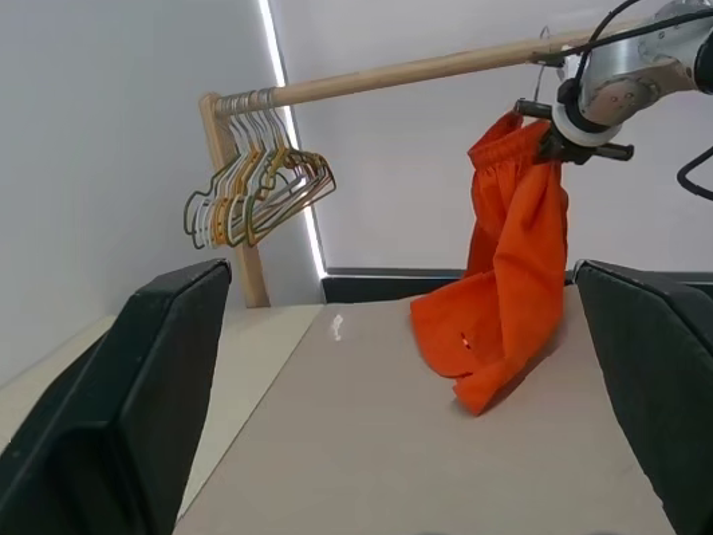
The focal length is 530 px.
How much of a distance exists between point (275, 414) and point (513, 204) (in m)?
0.325

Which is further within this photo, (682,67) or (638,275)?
(682,67)

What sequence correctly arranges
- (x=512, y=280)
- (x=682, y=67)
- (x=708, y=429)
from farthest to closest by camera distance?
1. (x=512, y=280)
2. (x=682, y=67)
3. (x=708, y=429)

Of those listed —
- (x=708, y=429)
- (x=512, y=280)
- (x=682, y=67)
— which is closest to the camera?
(x=708, y=429)

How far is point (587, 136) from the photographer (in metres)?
0.489

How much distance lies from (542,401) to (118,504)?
0.461 metres

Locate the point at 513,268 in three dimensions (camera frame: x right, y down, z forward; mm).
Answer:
(156, 1, 527)

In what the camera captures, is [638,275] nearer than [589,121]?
Yes

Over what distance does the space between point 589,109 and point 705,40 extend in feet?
0.347

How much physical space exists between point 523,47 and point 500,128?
10.1 centimetres

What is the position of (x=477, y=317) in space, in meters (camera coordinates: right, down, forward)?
(0.138, 0.057, 0.608)

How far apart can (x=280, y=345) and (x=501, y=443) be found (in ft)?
1.096

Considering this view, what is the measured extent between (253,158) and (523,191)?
1.308ft

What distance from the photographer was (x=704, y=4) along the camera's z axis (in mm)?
375

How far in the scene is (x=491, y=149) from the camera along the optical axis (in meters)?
0.589

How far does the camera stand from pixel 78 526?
0.204ft

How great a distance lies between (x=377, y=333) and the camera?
2.182 ft

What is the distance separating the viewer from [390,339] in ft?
2.109

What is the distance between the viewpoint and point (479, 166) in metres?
0.614

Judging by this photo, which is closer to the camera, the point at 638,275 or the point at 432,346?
the point at 638,275

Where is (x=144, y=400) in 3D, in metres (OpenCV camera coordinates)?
(-0.026, 0.016, 0.065)

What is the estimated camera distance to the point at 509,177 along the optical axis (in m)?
0.577

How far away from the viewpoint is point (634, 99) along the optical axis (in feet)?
1.398
